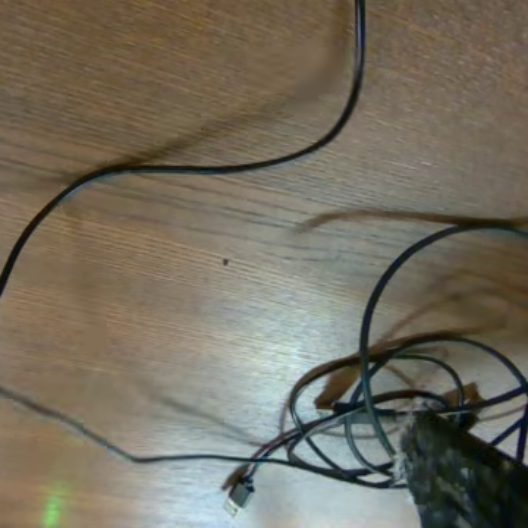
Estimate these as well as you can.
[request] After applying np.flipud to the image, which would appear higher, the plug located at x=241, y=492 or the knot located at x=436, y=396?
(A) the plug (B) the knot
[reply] A
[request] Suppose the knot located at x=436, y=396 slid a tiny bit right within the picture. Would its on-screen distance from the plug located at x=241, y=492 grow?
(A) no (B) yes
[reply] B
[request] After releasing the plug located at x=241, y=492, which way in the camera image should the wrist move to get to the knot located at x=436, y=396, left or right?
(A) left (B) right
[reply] B
